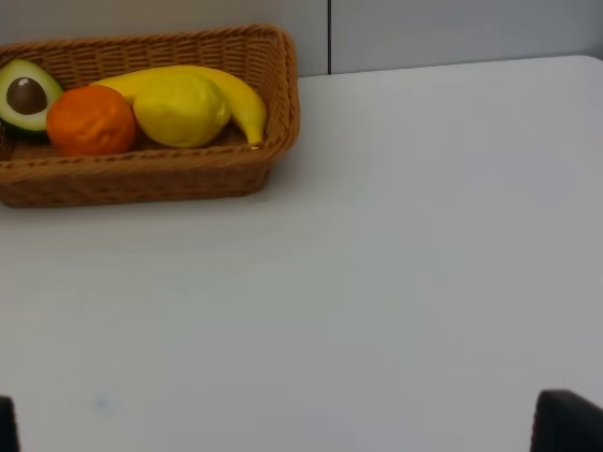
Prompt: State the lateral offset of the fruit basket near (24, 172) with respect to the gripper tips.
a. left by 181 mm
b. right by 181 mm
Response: a

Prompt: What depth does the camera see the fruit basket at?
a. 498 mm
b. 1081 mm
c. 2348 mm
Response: a

